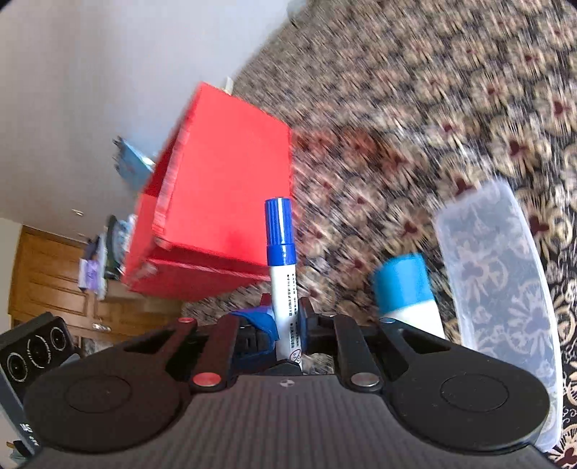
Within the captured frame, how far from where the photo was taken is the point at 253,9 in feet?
1.495

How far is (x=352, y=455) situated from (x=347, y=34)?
401 millimetres

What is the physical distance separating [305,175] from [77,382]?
26.8cm

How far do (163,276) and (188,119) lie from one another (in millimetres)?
166

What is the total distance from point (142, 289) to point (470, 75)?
18.09 inches

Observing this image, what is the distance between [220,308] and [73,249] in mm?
2607

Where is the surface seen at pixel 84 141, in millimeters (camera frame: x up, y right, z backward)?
(392, -852, -841)

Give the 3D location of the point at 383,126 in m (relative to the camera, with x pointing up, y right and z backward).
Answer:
(0.092, 0.082, -0.205)

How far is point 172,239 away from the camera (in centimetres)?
19.1

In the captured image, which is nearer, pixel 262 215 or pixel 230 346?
pixel 230 346

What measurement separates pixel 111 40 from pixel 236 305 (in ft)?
2.511

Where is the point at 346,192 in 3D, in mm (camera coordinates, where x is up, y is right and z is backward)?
(37, 51, -227)

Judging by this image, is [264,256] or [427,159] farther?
[264,256]

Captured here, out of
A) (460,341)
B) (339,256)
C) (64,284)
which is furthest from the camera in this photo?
(64,284)

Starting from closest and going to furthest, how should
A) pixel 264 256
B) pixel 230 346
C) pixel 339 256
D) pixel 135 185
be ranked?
pixel 230 346
pixel 339 256
pixel 264 256
pixel 135 185

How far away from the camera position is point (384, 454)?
0.109 feet

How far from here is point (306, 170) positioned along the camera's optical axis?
0.282m

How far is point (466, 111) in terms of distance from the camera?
0.146 metres

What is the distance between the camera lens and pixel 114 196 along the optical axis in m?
1.284

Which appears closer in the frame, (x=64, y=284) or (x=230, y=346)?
(x=230, y=346)

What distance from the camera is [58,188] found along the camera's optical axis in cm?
116.2

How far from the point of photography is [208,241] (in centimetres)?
21.1

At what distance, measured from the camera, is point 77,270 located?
201.8 cm
